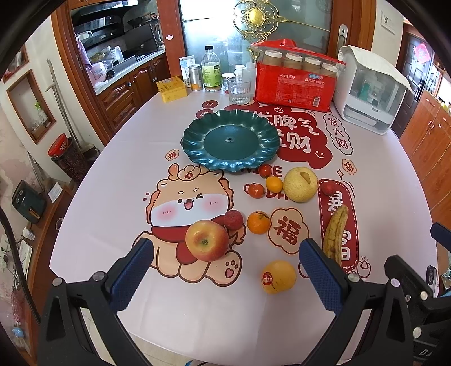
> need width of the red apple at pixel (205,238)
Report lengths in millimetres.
63 mm
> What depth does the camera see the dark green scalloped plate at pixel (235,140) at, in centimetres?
42.5 cm
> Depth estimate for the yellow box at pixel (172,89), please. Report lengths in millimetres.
564 mm
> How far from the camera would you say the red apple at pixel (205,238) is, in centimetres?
24.6 cm
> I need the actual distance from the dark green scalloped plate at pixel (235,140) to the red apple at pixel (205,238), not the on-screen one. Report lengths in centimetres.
27.2 cm
